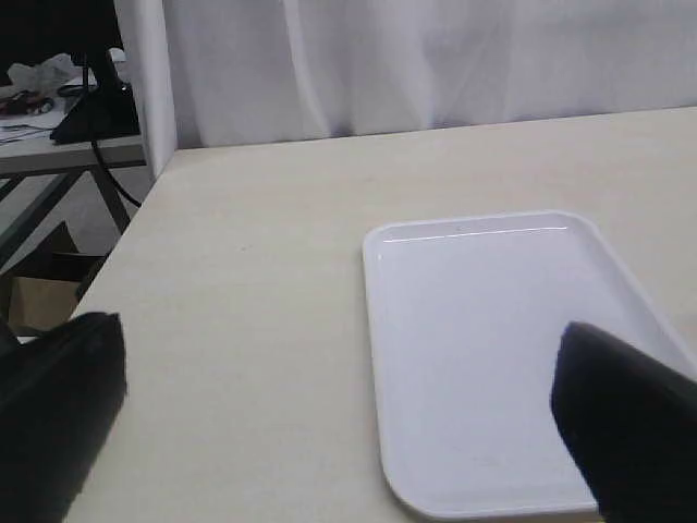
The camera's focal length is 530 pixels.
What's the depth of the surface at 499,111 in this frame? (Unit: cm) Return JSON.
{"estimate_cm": 66.5}
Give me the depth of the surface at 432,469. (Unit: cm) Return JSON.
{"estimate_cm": 29.4}
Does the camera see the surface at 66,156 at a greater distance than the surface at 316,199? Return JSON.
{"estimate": true}
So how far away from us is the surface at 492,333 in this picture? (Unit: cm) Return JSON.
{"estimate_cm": 37.2}
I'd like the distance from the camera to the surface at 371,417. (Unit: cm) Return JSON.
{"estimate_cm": 32.6}
